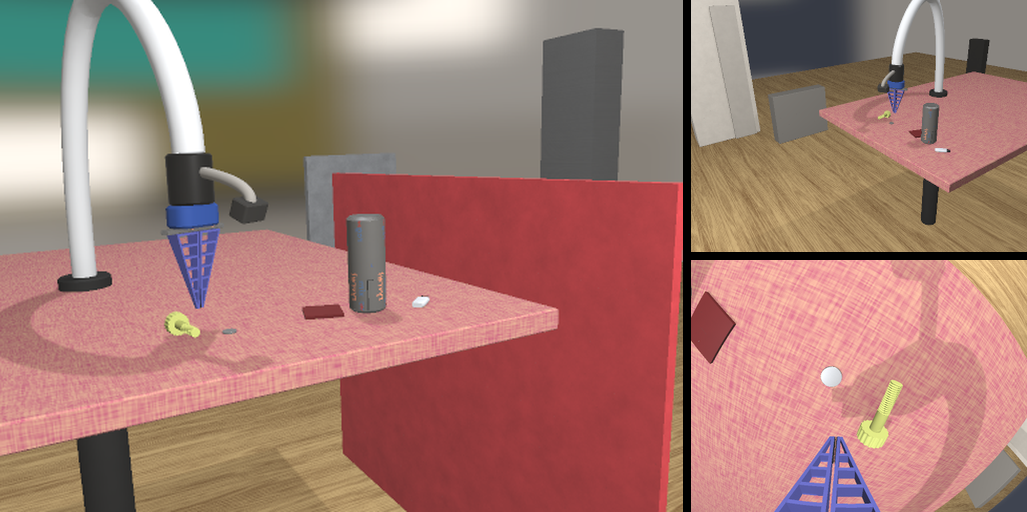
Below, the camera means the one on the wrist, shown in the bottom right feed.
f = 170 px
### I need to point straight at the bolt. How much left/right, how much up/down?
3.4 cm to the right; 0.2 cm up

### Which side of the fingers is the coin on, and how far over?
0.5 cm to the left

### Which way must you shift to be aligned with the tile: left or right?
left

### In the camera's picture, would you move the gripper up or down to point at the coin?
up

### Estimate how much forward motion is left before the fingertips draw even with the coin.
2.6 cm

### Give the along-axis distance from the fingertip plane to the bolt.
0.9 cm

